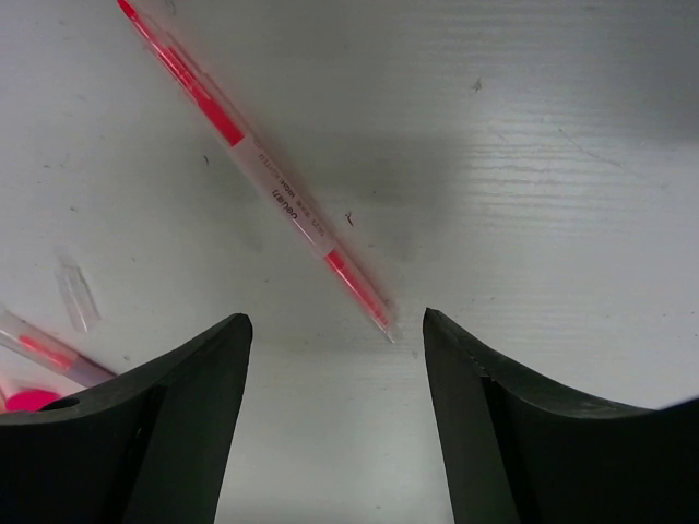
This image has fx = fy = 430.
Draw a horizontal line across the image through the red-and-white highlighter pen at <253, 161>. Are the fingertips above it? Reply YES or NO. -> NO.
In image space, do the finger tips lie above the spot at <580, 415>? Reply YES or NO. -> YES.
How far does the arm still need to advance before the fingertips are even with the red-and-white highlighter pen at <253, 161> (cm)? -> 3.6 cm.
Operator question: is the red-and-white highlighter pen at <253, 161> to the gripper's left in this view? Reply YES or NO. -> YES.
